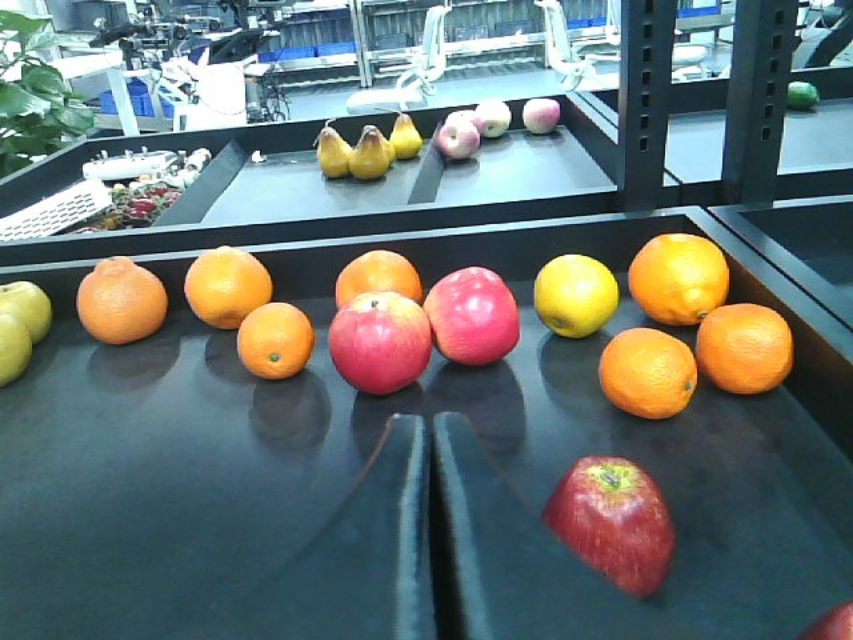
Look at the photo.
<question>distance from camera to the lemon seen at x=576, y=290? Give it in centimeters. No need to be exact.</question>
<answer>approximately 63 cm</answer>
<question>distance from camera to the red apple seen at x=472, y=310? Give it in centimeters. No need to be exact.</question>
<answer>approximately 59 cm</answer>
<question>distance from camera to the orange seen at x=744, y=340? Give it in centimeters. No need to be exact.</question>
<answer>approximately 53 cm</answer>
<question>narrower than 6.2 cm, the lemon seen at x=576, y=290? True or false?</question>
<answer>false</answer>
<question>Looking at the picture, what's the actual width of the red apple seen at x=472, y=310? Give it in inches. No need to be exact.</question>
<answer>approximately 3 in</answer>
